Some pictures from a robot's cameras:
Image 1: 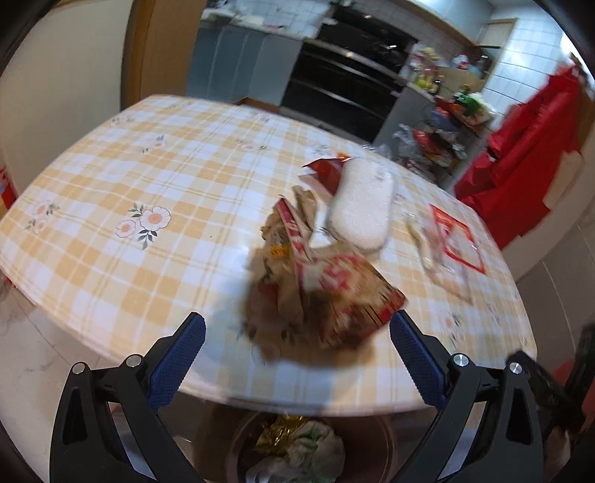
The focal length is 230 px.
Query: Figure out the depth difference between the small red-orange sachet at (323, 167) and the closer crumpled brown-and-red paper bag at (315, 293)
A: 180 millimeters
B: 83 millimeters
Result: A: 180 millimeters
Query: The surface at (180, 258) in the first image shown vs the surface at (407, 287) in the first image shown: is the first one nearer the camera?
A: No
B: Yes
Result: B: Yes
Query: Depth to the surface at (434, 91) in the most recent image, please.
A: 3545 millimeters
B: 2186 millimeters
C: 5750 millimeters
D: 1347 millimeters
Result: D: 1347 millimeters
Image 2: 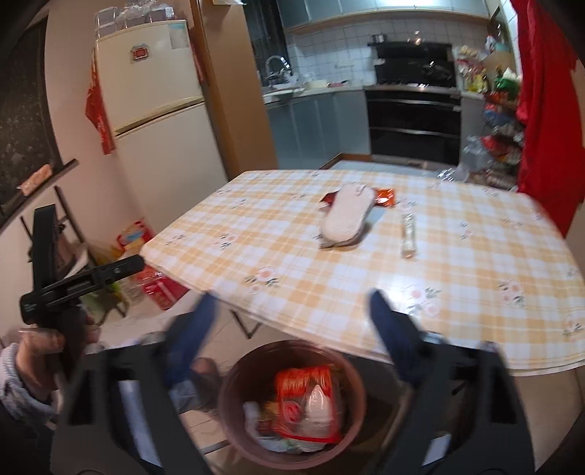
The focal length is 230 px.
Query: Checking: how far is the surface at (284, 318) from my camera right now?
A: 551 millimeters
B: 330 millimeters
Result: B: 330 millimeters
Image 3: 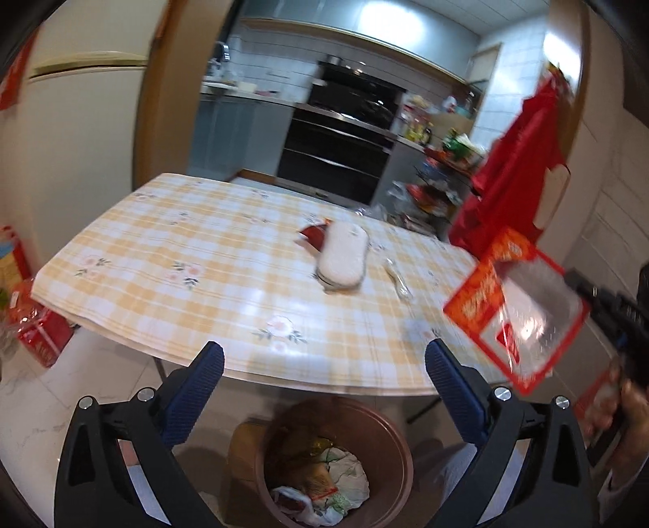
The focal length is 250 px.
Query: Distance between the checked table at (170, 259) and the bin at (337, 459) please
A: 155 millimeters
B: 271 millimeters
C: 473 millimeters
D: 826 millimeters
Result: C: 473 millimeters
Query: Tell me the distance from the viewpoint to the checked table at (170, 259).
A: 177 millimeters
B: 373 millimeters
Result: B: 373 millimeters
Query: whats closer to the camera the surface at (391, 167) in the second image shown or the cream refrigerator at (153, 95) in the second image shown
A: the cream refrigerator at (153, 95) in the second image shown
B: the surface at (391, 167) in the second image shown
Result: A: the cream refrigerator at (153, 95) in the second image shown
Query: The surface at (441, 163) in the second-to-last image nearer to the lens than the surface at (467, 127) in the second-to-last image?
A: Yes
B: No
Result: B: No
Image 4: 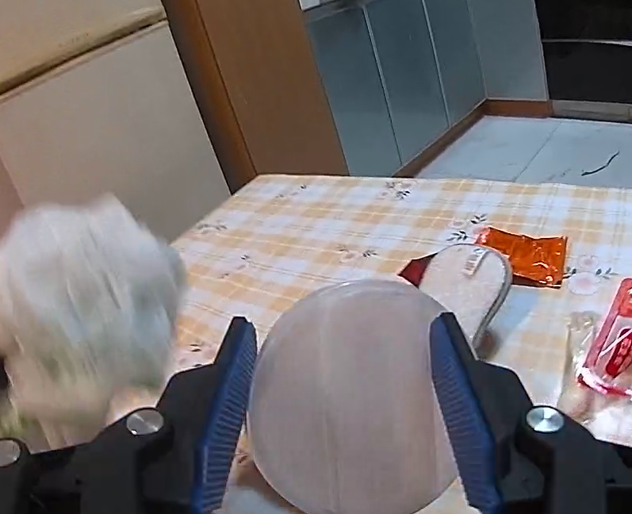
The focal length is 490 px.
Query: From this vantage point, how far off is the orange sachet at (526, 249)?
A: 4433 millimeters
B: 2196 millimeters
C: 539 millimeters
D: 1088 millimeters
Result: C: 539 millimeters
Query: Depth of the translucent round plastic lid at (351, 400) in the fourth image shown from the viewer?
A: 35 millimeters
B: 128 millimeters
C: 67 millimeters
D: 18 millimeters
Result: B: 128 millimeters
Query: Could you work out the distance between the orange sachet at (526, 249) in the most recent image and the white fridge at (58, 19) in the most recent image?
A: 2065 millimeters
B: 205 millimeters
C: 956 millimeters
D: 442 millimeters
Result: C: 956 millimeters
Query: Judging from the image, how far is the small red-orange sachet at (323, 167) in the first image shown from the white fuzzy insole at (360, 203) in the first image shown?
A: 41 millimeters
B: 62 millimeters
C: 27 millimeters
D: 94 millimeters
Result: D: 94 millimeters
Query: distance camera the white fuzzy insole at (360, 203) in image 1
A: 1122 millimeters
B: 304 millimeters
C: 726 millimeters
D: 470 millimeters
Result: B: 304 millimeters
